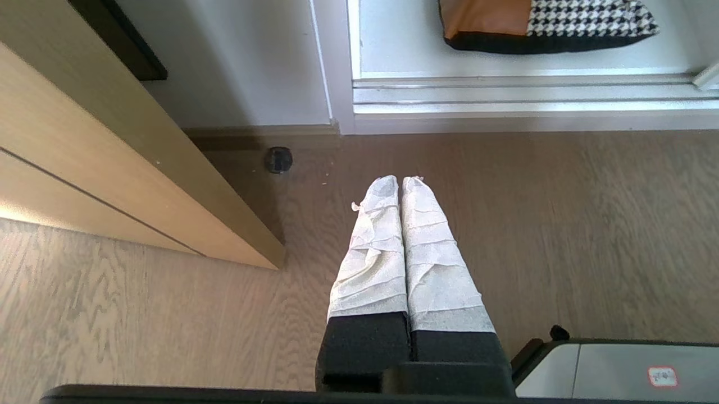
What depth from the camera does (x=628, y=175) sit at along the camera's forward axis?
0.796 m

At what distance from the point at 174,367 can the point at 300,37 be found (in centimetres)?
62.0

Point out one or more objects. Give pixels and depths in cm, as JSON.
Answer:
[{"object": "cushion", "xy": [547, 24], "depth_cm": 72.2}, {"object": "wooden cabinet", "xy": [101, 168], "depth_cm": 31.5}, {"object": "small black door stop", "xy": [278, 159], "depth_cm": 80.8}]

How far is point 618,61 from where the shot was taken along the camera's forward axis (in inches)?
31.72

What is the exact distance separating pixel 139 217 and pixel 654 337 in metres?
0.897

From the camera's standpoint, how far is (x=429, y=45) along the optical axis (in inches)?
32.70

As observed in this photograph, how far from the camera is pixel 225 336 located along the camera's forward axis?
68.9 cm

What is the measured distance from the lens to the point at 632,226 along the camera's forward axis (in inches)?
29.76

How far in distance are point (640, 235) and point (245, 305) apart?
814 mm

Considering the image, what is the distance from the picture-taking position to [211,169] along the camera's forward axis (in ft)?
1.223

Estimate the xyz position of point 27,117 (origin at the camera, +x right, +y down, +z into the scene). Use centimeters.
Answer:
(-22.0, -6.0, 23.8)

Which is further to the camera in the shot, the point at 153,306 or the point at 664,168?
the point at 664,168

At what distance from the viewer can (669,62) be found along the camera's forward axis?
0.802m

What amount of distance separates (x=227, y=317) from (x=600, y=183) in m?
0.827

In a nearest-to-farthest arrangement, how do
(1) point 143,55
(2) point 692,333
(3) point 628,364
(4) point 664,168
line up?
(3) point 628,364, (1) point 143,55, (2) point 692,333, (4) point 664,168

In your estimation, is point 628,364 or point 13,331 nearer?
point 628,364

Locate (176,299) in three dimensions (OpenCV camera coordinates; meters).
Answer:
(-0.361, 0.179, 0.710)

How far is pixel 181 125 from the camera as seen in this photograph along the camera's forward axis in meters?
0.747
